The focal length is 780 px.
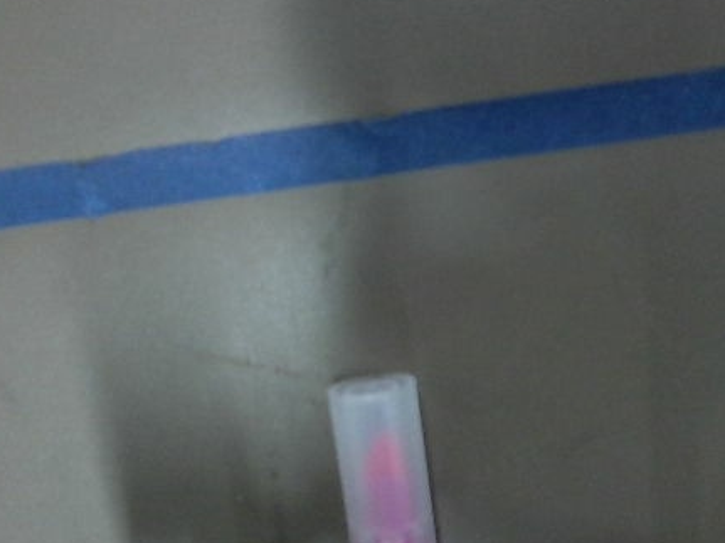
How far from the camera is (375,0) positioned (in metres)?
0.134

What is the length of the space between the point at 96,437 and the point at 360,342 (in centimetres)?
5.2

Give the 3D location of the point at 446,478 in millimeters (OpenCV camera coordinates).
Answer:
(16, 39, 144)

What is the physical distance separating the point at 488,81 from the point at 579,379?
0.182 ft

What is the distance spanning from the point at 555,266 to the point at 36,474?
0.104 metres

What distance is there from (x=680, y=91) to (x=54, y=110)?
0.353 feet

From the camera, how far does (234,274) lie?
0.141 metres

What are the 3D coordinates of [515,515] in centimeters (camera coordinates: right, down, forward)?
(2.9, 4.6, 14.4)

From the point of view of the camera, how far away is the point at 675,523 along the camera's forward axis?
0.466 feet

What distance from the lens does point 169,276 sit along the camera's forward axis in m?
0.142

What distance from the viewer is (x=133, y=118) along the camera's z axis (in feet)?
0.455

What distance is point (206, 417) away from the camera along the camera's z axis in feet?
0.475

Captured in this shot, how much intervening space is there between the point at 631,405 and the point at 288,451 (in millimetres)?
64

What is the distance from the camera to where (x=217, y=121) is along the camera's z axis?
138mm

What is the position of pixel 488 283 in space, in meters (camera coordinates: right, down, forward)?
(0.023, 0.002, 0.139)

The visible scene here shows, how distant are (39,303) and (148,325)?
0.065 feet

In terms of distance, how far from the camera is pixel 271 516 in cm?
14.6

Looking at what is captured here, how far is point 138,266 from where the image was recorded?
14.2cm
